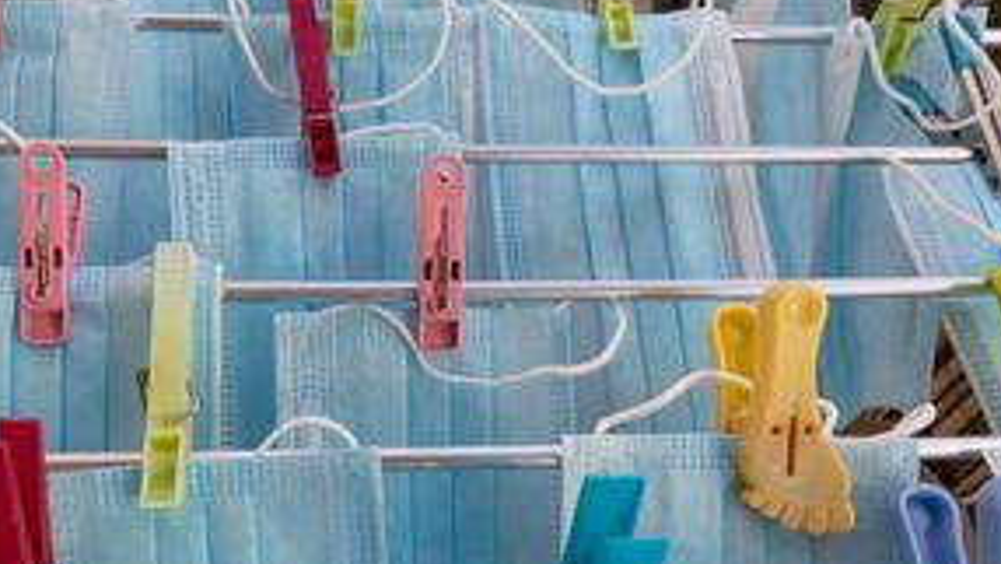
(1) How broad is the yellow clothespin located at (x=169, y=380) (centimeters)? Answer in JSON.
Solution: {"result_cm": 1.2}
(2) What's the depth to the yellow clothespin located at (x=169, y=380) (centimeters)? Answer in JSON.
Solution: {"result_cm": 43.1}
